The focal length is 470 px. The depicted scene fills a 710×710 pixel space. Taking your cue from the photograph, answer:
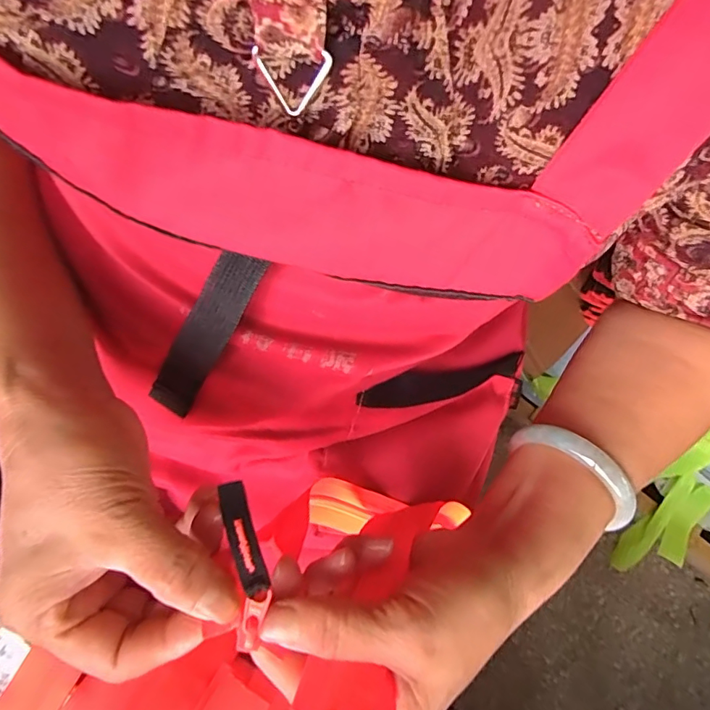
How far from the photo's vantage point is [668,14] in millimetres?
133

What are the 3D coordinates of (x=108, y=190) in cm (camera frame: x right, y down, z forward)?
(-8.9, -5.9, 17.0)

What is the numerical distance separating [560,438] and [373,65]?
0.197 metres

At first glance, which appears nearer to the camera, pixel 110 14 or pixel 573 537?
pixel 110 14

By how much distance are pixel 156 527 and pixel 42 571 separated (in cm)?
4.3

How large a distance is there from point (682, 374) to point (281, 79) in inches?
9.75

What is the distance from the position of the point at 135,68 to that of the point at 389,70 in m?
0.080

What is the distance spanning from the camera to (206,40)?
150mm

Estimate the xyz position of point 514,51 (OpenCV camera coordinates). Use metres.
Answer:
(0.049, -0.093, 0.146)

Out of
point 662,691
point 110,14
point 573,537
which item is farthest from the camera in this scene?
point 662,691

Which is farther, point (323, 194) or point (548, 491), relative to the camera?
point (548, 491)

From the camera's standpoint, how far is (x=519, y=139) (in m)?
0.163

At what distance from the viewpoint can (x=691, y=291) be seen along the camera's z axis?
0.253 metres

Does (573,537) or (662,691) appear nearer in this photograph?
(573,537)

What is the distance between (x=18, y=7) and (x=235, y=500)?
0.595 feet

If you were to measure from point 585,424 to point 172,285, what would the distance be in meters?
0.234

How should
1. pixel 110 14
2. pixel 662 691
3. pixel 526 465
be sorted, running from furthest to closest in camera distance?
pixel 662 691 > pixel 526 465 > pixel 110 14

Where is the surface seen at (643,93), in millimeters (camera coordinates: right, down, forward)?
(88, -80, 144)

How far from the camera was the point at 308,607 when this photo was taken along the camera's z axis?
19.0 centimetres

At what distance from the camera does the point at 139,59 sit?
0.149m

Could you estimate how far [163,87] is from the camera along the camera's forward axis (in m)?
0.155

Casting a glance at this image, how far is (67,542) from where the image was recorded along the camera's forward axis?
178 mm

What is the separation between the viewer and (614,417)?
254 millimetres
